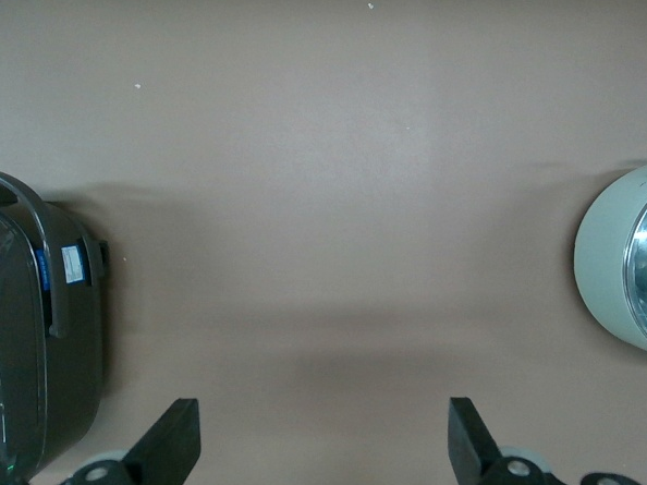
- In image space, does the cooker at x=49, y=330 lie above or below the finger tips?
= above
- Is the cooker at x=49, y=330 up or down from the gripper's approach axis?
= down
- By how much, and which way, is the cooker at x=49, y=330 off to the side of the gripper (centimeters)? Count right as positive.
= -32.6
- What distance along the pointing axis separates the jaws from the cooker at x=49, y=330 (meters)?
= 0.295
